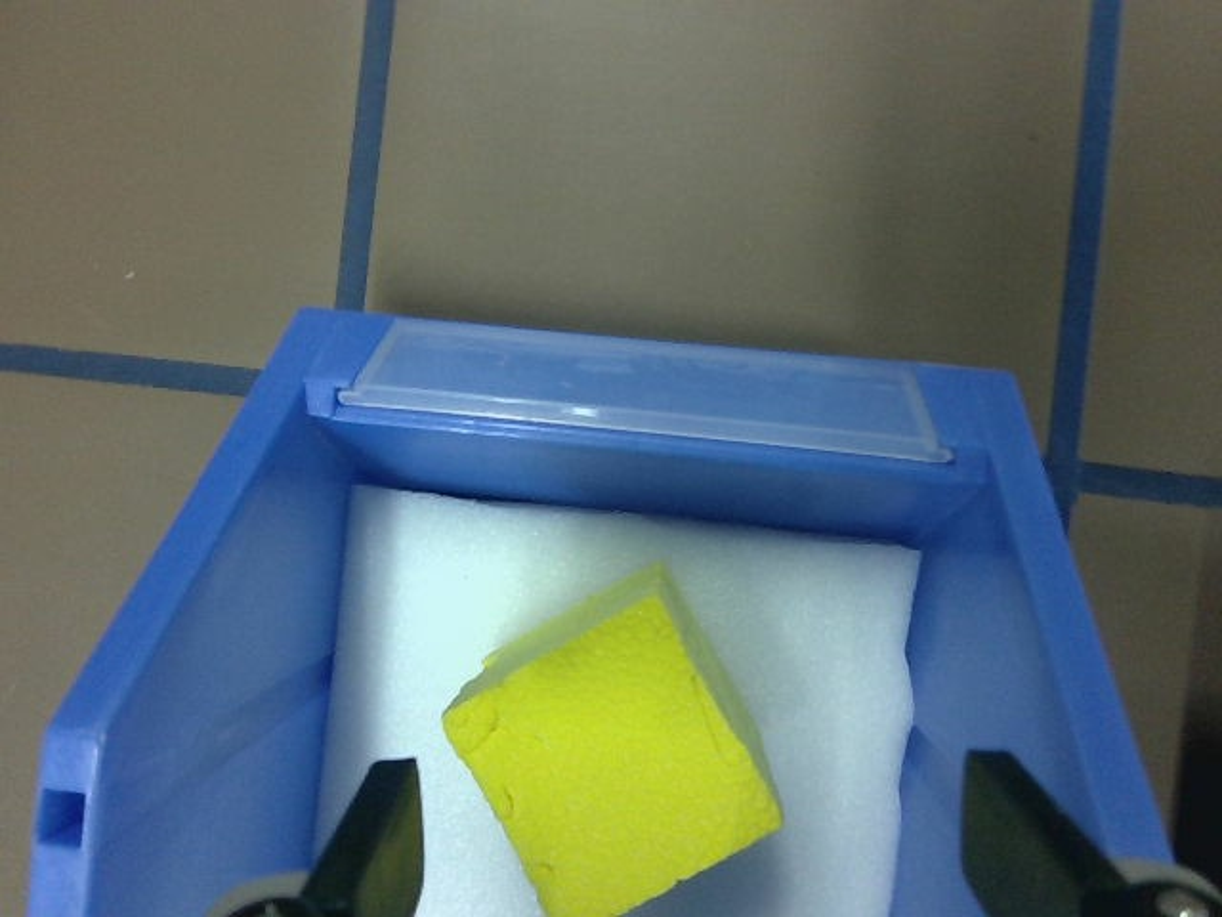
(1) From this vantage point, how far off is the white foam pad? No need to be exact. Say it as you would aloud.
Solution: Twenty-six centimetres.
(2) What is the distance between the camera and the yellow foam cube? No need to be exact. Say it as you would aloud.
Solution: Twenty centimetres.
